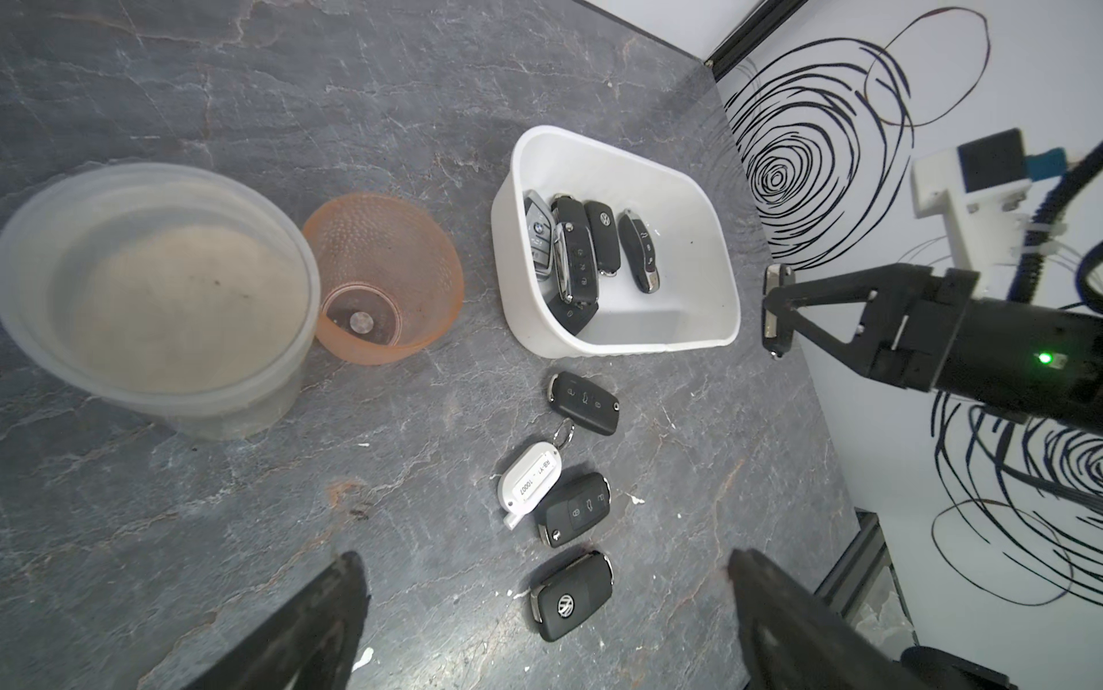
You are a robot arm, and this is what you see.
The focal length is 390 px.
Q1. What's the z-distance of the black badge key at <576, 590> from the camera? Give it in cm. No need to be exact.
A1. Its depth is about 27 cm.

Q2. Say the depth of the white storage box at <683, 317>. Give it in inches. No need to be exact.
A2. Approximately 17 in.

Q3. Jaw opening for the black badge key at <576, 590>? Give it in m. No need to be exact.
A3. That'd be about 0.04 m.

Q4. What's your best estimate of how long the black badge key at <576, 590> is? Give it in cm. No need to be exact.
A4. Best guess, 6 cm.

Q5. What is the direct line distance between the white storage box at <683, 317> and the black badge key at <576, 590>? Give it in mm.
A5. Around 276 mm.

